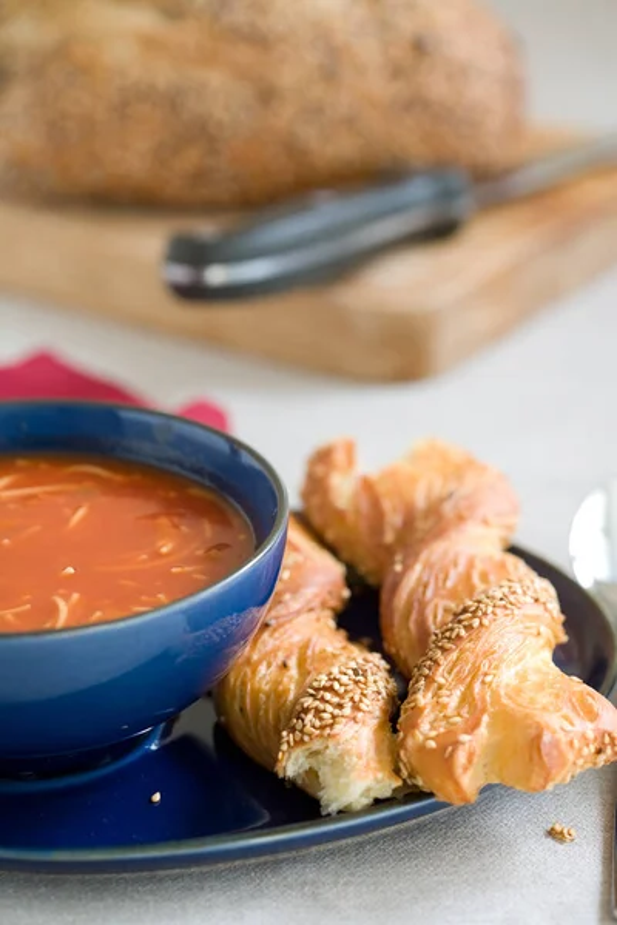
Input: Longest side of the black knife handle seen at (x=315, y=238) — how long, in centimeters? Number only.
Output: 13.2
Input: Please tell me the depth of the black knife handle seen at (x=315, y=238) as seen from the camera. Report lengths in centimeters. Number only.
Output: 90.9
